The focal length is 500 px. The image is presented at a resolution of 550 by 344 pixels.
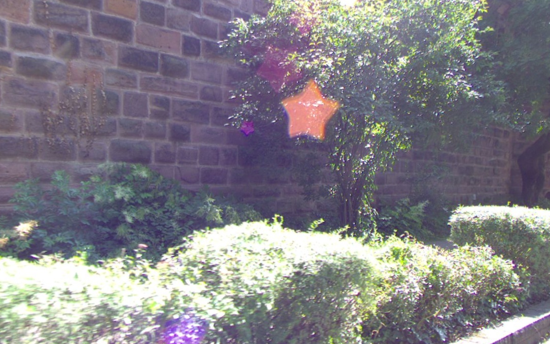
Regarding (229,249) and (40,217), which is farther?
(229,249)

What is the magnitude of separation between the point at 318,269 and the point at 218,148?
435 cm

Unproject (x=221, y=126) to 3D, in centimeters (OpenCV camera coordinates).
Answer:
(-118, -96, 1092)

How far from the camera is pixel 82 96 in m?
8.39

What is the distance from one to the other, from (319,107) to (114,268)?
4432 millimetres

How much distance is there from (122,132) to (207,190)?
1882 mm

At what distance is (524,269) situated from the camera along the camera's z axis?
5218 millimetres

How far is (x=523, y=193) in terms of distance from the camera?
20533mm

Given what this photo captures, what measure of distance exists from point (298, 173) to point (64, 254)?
7.21m

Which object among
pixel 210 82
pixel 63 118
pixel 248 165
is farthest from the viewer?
pixel 248 165

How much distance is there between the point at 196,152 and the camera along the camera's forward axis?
1035 centimetres

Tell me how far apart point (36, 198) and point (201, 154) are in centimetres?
383

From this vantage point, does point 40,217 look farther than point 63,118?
No

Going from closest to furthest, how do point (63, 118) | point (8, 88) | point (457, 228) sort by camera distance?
point (457, 228)
point (8, 88)
point (63, 118)

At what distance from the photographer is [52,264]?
6738mm

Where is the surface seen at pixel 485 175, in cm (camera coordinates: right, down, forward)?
(867, 17, 2236)

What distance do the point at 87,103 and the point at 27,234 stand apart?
2.63 m

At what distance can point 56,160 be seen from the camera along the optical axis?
26.4 feet

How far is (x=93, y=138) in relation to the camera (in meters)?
8.58

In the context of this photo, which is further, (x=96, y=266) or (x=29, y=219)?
(x=29, y=219)

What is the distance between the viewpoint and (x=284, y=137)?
1073cm

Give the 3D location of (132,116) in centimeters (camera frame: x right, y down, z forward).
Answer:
(-268, -99, 919)

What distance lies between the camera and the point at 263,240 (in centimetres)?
957
